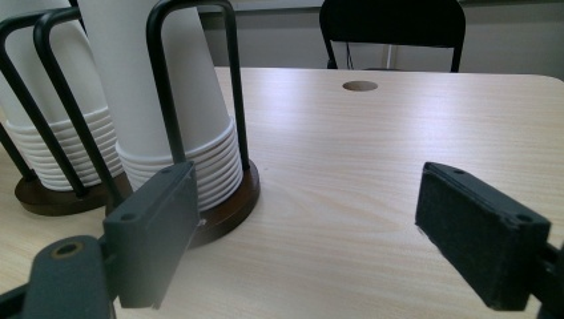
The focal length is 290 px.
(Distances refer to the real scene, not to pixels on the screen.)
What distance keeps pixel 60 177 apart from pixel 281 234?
0.167 meters

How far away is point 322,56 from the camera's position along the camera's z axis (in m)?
1.526

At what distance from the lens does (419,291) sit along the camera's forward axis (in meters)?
0.140

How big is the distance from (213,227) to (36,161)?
143mm

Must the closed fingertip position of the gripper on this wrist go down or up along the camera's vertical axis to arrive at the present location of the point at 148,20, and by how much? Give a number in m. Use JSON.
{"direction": "up", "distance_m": 0.065}

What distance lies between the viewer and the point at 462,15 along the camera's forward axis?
738 mm

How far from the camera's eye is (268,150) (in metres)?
0.269

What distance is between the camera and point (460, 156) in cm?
23.8

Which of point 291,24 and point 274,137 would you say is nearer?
point 274,137

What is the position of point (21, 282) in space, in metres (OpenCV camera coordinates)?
(-0.145, 0.069, 0.161)

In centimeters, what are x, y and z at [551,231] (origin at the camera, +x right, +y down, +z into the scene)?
(15.5, 4.2, 16.5)

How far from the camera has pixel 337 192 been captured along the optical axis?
210 mm

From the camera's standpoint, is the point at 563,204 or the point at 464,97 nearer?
the point at 563,204

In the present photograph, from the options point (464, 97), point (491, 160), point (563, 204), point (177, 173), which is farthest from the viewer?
point (464, 97)

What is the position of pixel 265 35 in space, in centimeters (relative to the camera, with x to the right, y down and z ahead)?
(-8.8, -67.5, 157.1)

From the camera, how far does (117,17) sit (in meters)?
0.129

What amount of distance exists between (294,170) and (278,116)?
0.116m

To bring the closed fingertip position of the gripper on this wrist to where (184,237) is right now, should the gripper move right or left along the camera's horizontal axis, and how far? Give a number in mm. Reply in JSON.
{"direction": "left", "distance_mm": 38}

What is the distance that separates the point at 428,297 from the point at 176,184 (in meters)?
0.129

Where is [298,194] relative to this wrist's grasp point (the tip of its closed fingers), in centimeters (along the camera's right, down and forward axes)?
(0.4, 1.9, 9.8)

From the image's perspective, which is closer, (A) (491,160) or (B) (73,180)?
(B) (73,180)

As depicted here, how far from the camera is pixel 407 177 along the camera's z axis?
0.219 metres

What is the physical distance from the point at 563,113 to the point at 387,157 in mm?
209

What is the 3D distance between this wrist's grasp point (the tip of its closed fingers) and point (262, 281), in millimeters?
72

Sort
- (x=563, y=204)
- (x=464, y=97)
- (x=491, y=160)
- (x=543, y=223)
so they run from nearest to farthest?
1. (x=543, y=223)
2. (x=563, y=204)
3. (x=491, y=160)
4. (x=464, y=97)

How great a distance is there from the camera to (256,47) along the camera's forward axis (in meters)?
1.625

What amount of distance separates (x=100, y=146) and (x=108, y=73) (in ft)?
0.297
